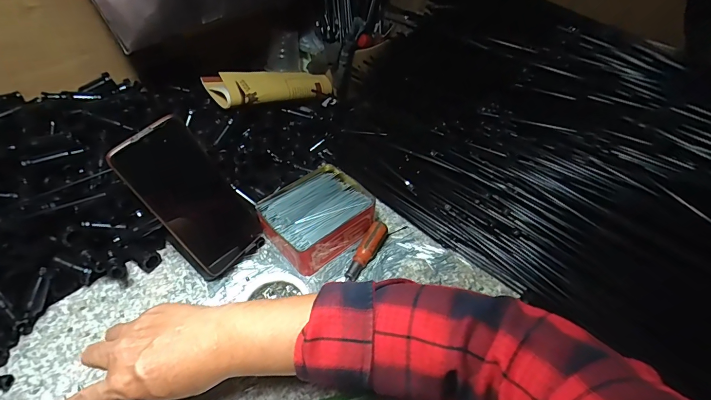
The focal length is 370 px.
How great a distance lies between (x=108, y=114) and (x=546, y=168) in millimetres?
565

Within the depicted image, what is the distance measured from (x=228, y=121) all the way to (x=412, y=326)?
39.6 cm

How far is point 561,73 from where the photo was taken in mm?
467

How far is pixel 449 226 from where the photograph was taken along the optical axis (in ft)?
1.51

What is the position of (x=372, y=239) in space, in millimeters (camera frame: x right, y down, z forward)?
(20, 47, 437)

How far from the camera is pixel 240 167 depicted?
484mm

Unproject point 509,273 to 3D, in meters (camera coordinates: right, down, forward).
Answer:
(0.177, 0.085, 0.424)

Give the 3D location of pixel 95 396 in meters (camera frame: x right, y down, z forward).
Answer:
(-0.199, 0.150, 0.282)

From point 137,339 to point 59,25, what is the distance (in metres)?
0.46

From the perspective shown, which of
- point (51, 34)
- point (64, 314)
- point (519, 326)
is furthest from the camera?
point (51, 34)

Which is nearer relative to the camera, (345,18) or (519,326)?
(519,326)

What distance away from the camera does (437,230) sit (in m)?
0.46

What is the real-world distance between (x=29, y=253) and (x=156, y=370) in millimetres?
250

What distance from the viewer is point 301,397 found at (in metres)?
0.34

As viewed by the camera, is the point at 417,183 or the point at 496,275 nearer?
the point at 496,275

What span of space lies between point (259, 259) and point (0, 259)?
25.8 cm

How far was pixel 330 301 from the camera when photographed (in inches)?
10.64

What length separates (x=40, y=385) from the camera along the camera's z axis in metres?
0.35

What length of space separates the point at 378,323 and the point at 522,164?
1.002 ft

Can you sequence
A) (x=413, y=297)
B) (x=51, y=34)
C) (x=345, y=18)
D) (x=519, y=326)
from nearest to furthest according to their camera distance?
(x=519, y=326), (x=413, y=297), (x=51, y=34), (x=345, y=18)

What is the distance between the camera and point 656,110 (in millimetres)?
423

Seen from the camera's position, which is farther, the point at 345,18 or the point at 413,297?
the point at 345,18

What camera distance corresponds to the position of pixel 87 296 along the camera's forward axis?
42.0 centimetres
